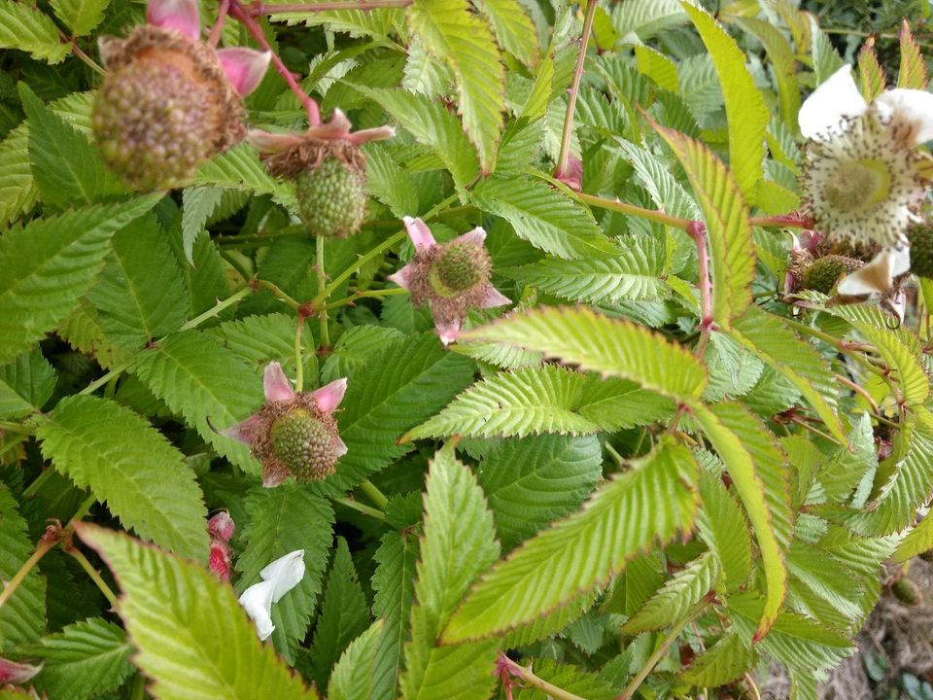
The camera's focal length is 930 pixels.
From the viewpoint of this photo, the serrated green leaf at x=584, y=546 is 0.149 m away.
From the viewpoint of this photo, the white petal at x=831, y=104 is 0.164 m away.
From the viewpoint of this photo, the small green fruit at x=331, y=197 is 0.153 m away.
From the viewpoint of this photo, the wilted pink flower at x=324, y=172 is 0.154 m away.
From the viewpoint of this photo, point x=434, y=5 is 0.162 m away.
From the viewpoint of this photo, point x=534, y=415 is 0.186 m away.
